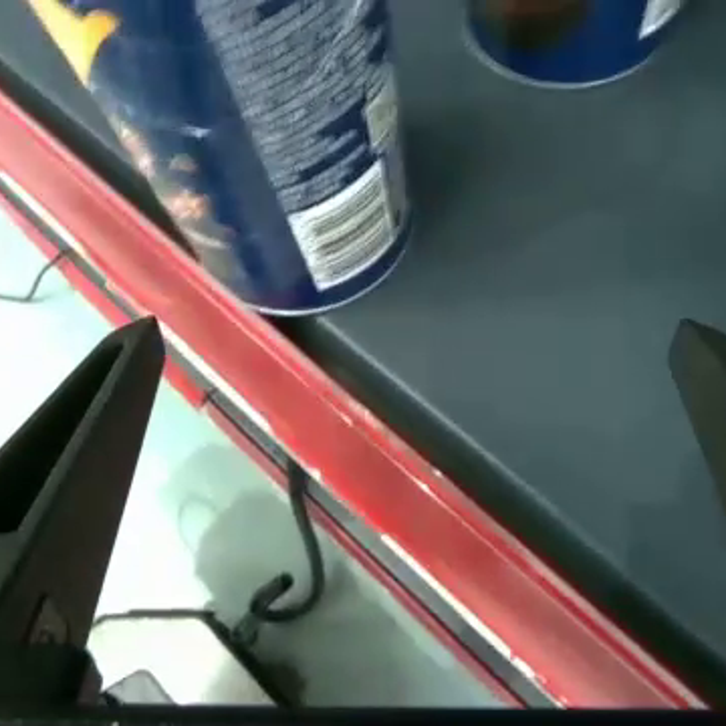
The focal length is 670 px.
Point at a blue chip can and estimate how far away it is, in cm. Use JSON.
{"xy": [559, 43], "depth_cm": 19.1}
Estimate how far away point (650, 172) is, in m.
0.193
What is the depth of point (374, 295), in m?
0.186
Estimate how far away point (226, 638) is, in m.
1.004
